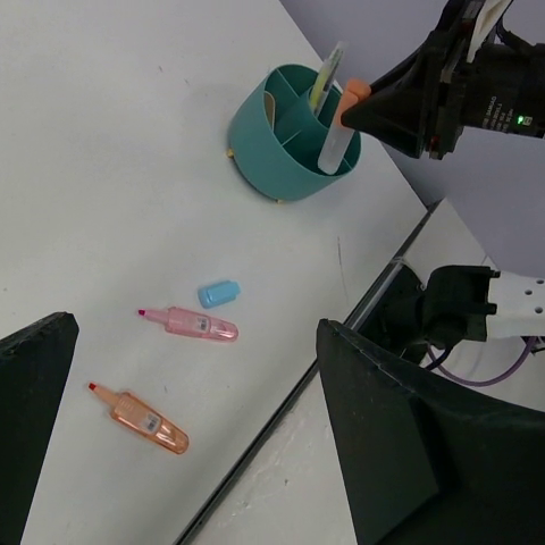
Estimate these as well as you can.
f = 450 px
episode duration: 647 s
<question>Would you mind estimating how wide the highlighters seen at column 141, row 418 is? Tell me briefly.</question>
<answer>roughly 2.7 cm</answer>
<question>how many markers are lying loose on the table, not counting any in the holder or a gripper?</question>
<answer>There are two markers lying loose on the table.</answer>
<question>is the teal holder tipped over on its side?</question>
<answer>No, it's upright.</answer>
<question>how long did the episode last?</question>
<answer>The episode lasted 647 s.</answer>
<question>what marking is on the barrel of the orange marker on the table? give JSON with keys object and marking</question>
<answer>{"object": "orange marker", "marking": "small whitish label"}</answer>
